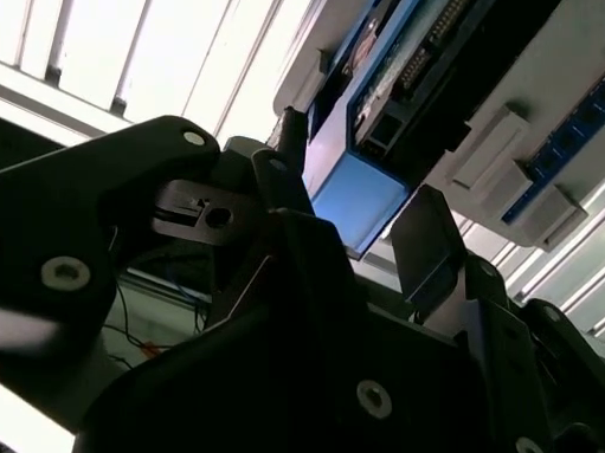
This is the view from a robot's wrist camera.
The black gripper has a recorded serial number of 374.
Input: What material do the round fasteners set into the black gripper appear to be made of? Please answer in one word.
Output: Metal
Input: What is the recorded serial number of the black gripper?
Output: The recorded serial number of the black gripper is 374.
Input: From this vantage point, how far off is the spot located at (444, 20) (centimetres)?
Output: 11.1 cm
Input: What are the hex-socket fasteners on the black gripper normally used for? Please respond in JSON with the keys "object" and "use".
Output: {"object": "hex-socket screw", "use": "fastening parts together"}
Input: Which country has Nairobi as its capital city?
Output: Nairobi is the capital city of Kenya.
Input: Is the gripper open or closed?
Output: The gripper appears to be open, as there is a gap between its two black fingers.
